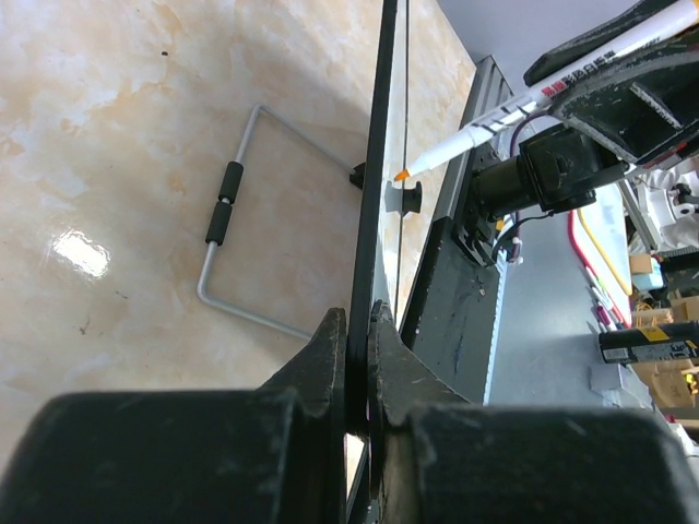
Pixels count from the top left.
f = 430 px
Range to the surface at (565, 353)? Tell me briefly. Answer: Maybe 62.7 centimetres.
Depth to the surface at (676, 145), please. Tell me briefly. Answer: Roughly 20.1 centimetres.
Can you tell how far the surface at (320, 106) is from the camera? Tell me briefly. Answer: 35.8 centimetres, roughly.
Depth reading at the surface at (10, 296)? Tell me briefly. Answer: I'd estimate 18.0 centimetres.
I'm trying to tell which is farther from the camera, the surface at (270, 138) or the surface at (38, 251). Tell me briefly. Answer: The surface at (270, 138) lies farther out.
